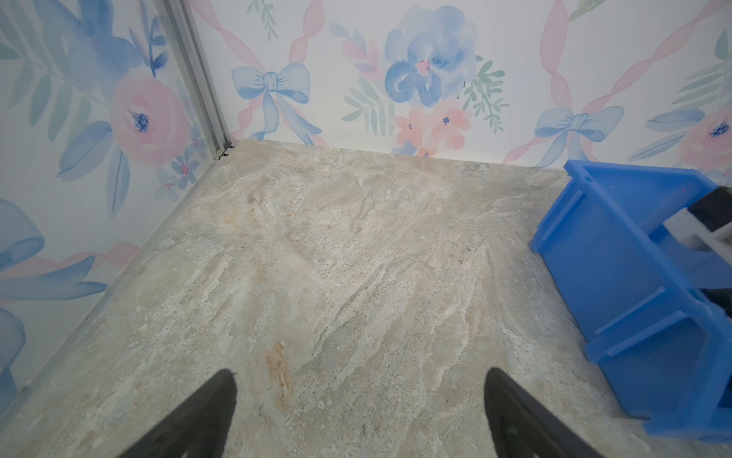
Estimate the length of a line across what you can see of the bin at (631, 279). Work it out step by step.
Physical span ≈ 24.3 cm
Opposite edges: (631, 165), (631, 416)
Span in the image = 416 − 165 = 251 px
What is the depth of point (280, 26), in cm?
40.3
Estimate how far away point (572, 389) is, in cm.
23.9
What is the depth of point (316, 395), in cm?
22.6
